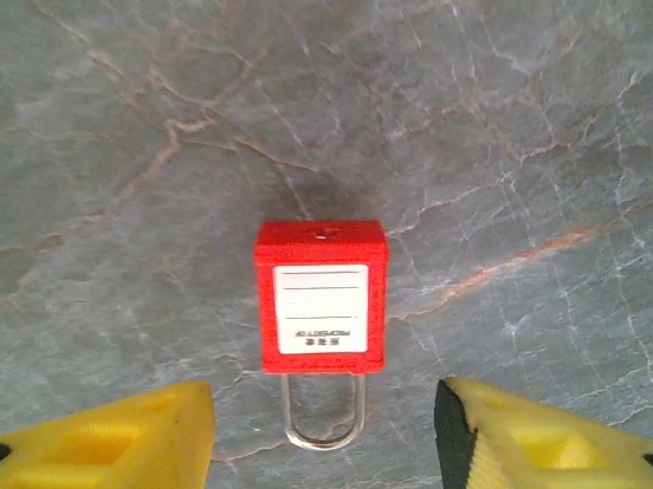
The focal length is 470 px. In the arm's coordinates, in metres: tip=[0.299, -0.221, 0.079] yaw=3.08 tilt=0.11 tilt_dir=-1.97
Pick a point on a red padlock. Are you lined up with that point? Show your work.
Red padlock: at (321, 313)
Going straight down, the gripper lands at: (313, 295)
Offset right in the picture ≈ 0.002 m
Offset up in the picture ≈ -0.007 m
Picture right, in the arm's axes = (cos(yaw), sin(yaw)) = (cos(3.08), sin(3.08)) = (-0.998, 0.062)
Picture up, in the arm's axes = (-sin(yaw), cos(yaw)) = (-0.062, -0.998)
Move = offset right · picture right + offset up · picture up = 0.002 · (-0.998, 0.062) + (-0.007) · (-0.062, -0.998) = (-0.002, 0.007) m
Target = tip + move = (0.299, -0.221) + (-0.002, 0.007) = (0.297, -0.214) m
Distance to move = √((-0.002)² + 0.007²) = 0.007 m
Lined up (within 0.02 m)? 0.007 < 0.02, so yes
